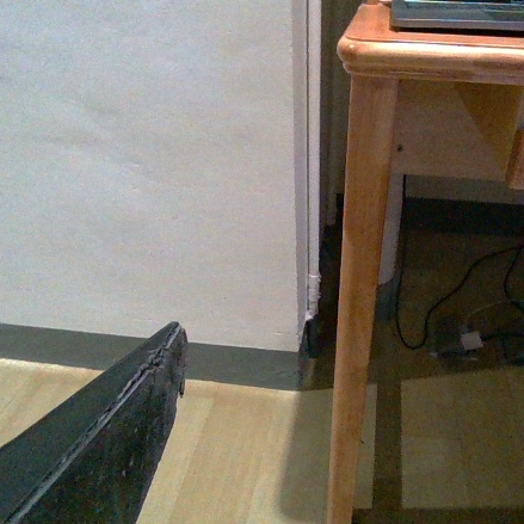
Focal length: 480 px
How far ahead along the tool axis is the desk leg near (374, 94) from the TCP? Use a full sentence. Projected onto the approach axis, the distance from the fingertips to the desk leg near (374, 94) comes to 30.7 centimeters.
